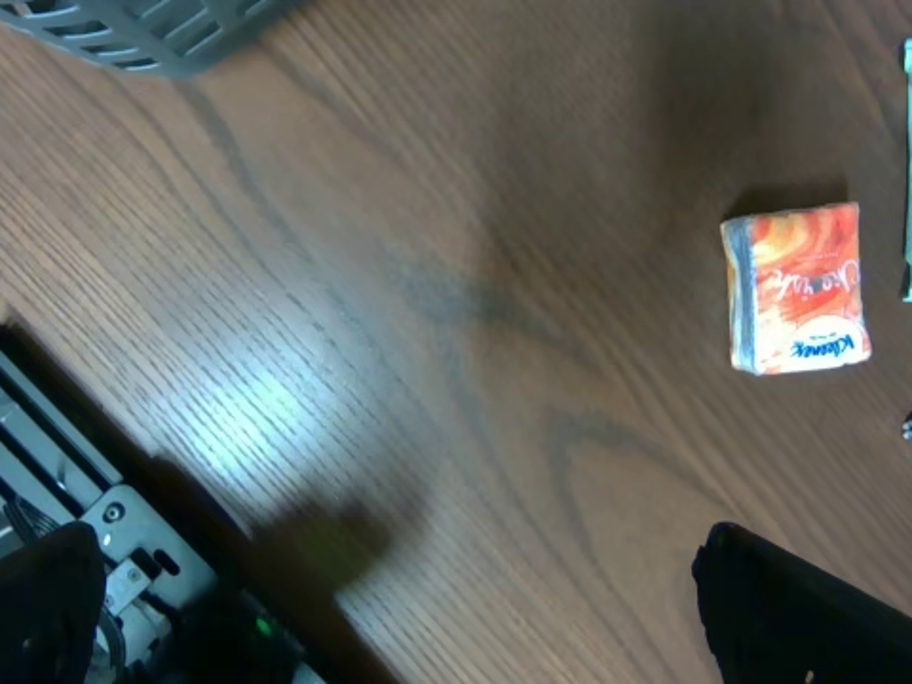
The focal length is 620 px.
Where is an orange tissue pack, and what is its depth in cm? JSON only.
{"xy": [793, 249], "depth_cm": 27.1}
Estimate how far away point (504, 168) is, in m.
0.305
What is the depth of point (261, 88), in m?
0.307
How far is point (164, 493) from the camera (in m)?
0.323
